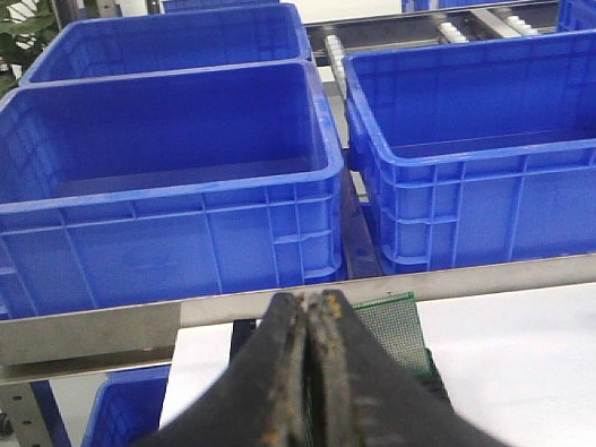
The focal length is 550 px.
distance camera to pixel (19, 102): 77.8 centimetres.
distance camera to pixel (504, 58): 79.9 centimetres.
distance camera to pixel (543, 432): 46.5 centimetres.
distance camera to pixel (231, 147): 87.2 centimetres.
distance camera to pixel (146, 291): 62.8 centimetres.
